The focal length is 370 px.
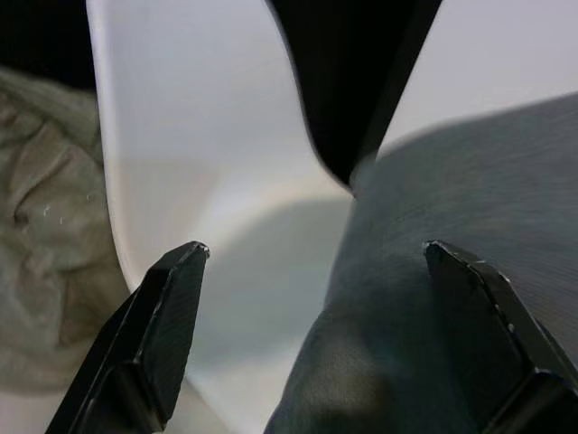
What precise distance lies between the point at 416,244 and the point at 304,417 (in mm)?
66

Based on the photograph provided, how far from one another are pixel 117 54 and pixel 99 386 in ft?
1.383

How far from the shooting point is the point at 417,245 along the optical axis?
0.411ft

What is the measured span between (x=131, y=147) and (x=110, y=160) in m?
0.027

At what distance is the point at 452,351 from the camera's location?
93mm

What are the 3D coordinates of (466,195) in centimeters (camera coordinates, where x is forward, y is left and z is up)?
(13.5, -6.3, 0.7)

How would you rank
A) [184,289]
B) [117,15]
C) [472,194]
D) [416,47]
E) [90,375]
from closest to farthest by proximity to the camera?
[90,375] < [184,289] < [472,194] < [117,15] < [416,47]

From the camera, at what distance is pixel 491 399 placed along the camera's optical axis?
7.7cm

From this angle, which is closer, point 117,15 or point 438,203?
point 438,203

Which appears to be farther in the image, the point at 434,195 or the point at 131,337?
the point at 434,195

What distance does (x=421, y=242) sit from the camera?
0.413 ft

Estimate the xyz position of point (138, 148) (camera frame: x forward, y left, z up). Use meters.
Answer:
(0.421, 0.176, 0.075)

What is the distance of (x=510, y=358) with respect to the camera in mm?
72

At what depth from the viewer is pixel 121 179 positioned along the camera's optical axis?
1.342 feet

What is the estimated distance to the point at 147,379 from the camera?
0.237ft

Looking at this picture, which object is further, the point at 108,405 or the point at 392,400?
the point at 392,400

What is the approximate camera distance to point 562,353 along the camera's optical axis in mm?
70

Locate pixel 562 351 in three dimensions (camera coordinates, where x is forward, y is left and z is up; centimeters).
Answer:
(7.1, -5.2, -2.6)

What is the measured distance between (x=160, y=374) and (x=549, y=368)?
7.5 centimetres

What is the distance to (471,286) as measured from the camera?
0.285 feet

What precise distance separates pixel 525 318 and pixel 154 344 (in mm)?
76

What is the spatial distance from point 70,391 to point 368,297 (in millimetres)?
89

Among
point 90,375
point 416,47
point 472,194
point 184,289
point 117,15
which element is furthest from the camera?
point 416,47
